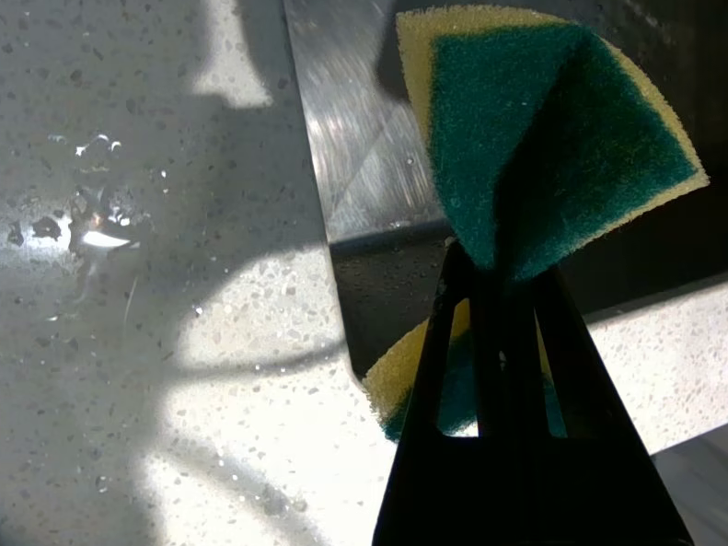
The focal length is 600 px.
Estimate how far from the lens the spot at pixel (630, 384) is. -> The camera is 32.7 cm from the spot at pixel (630, 384).
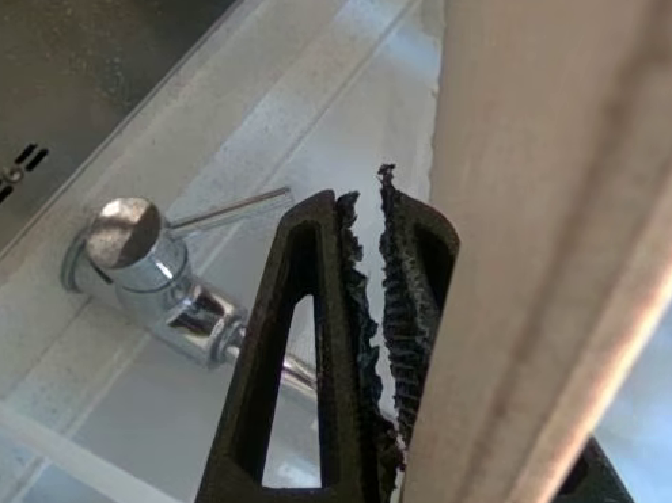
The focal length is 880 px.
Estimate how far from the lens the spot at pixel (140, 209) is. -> The camera is 50.5 cm from the spot at pixel (140, 209).
